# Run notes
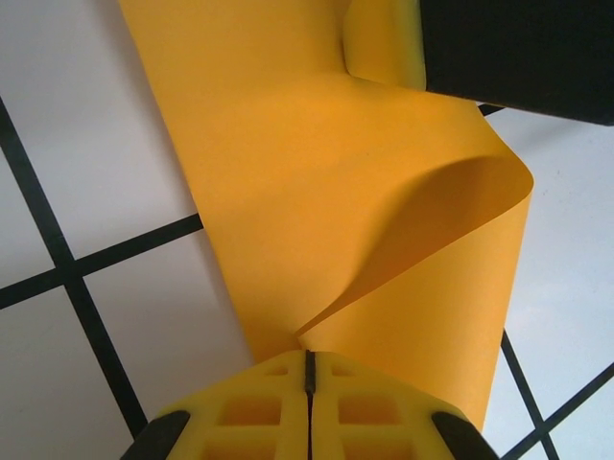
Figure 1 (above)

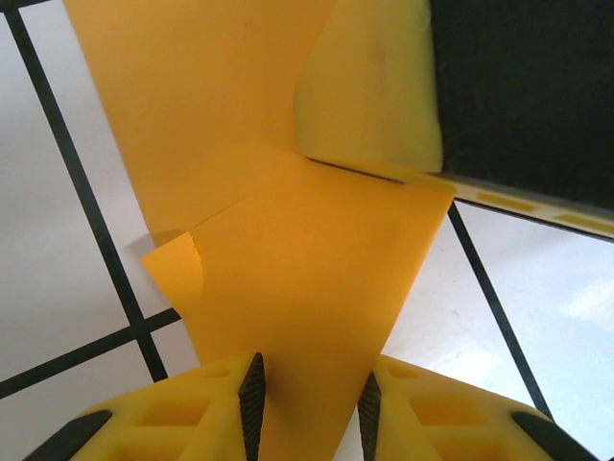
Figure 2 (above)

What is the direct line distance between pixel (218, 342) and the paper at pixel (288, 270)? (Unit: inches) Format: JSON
{"estimate_in": 1.1}
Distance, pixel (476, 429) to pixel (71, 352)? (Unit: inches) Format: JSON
{"estimate_in": 3.9}
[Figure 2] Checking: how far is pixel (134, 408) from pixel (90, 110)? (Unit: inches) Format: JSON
{"estimate_in": 3.3}
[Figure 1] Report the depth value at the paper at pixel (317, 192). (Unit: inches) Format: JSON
{"estimate_in": 4.0}
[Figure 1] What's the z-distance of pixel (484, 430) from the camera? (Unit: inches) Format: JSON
{"estimate_in": 4.4}
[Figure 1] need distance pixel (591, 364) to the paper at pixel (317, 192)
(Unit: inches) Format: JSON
{"estimate_in": 4.4}
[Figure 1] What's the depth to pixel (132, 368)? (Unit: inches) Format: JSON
{"estimate_in": 3.3}
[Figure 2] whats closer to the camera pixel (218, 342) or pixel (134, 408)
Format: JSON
{"estimate": "pixel (134, 408)"}
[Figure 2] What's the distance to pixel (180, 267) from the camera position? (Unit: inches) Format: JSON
{"estimate_in": 4.1}
